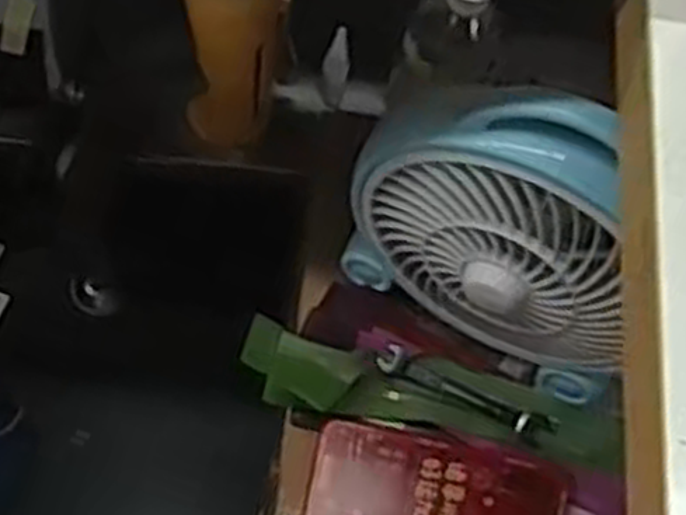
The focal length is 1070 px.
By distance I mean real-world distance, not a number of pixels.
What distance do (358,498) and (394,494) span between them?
0.024m

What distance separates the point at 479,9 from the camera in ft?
2.603

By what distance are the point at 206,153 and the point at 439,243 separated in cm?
38.0

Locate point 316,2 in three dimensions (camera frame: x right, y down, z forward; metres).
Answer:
(-0.023, -0.204, 0.862)

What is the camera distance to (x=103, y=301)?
1127 millimetres

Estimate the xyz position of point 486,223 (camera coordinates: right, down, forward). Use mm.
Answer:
(77, -18, 603)

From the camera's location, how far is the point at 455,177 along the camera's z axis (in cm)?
59.7

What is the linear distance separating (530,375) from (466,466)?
0.083 m

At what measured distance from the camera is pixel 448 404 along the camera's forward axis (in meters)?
0.725

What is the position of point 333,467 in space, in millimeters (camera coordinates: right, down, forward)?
(-8, 137, 698)

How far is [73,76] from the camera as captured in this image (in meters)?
0.703

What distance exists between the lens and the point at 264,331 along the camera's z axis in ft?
2.378

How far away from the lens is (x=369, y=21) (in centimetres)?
87.0

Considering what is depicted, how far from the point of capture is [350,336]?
724 mm

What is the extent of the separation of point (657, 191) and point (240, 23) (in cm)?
43.2

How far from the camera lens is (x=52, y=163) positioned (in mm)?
754
